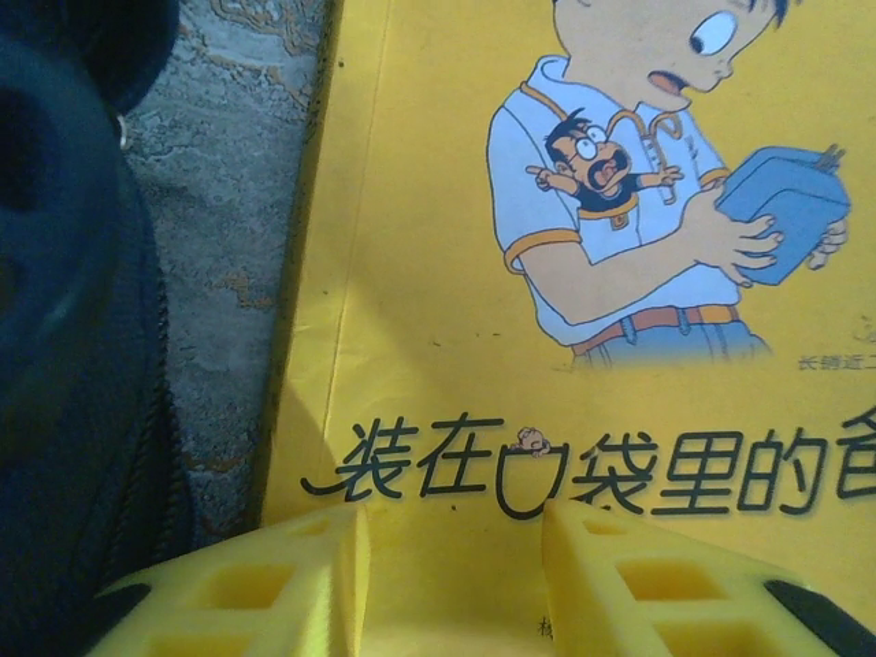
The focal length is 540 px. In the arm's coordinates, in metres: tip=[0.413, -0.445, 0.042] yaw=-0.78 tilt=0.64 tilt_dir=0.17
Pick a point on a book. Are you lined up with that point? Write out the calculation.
Book: at (579, 274)
Where the gripper would land if it went straight down: (443, 525)
Offset right in the image ~ 0.026 m
Offset up in the image ~ 0.047 m
Image right, in the arm's axes = (cos(yaw), sin(yaw)) = (cos(-0.78), sin(-0.78)) = (0.711, -0.703)
Image up, in the arm's axes = (-sin(yaw), cos(yaw)) = (0.703, 0.711)
Move = offset right * image right + offset up * image up = 0.026 * (0.711, -0.703) + 0.047 * (0.703, 0.711) = (0.052, 0.015) m
New position = tip + move = (0.413, -0.445) + (0.052, 0.015) = (0.465, -0.430) m
Distance to move = sqrt(0.052**2 + 0.015**2) = 0.054 m
Lined up (within 0.02 m)? 0.054 >= 0.02, so no
